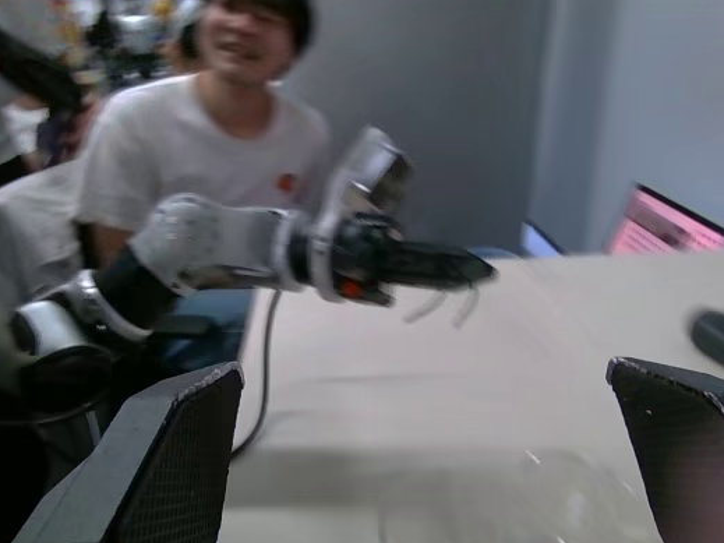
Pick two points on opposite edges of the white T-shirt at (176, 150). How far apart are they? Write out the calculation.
Actual span: about 40.0 cm
Edges: (83, 162), (328, 133)
Span in pixels = sqrt((328 - 83)^2 + (162 - 133)^2) = 247 px
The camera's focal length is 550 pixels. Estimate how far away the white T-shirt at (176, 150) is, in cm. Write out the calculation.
Depth = focal length * actual span / span in pixels = 550 * 40.0 / 247 = 89.1 cm
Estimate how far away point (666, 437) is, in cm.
8.5
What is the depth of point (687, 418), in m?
0.079
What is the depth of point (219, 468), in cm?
8.6
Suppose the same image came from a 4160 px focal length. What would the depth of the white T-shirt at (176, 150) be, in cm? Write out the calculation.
Depth = focal length * actual span / span in pixels = 4160 * 40.0 / 247 = 673.7 cm
